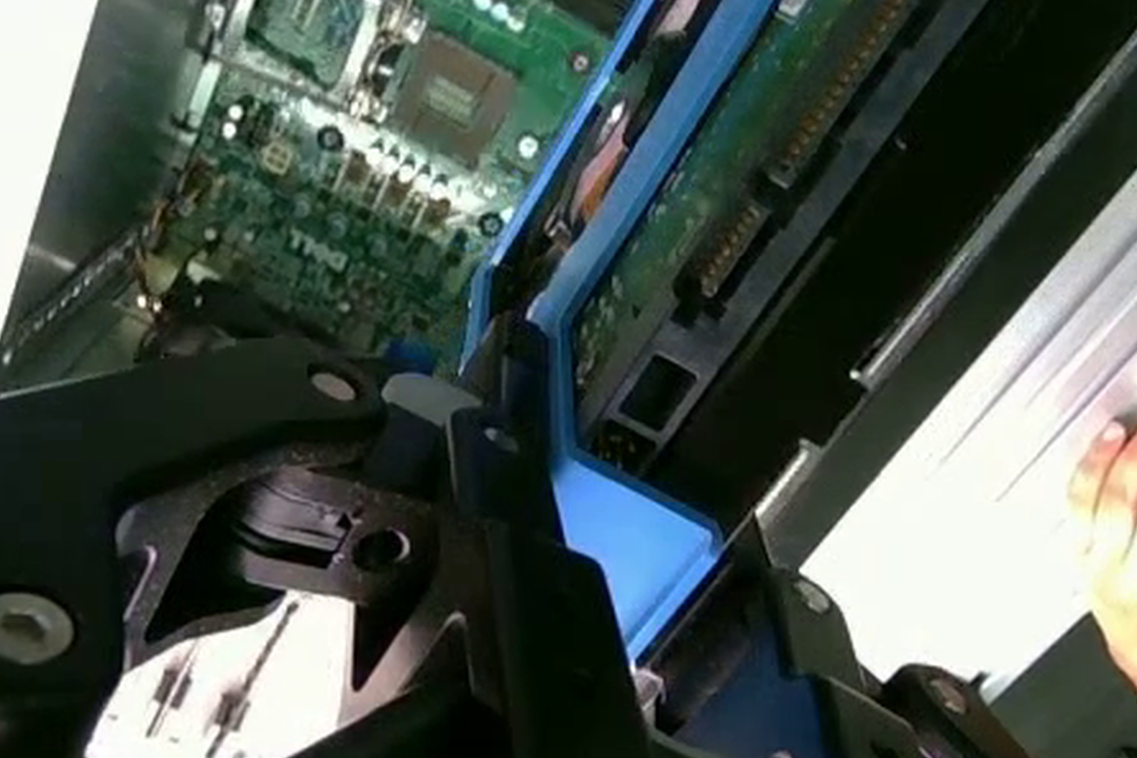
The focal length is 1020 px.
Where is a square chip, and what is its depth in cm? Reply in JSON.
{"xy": [457, 98], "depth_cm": 40.5}
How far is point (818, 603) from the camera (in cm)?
13.0
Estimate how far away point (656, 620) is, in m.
0.14
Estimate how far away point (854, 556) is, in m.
0.54
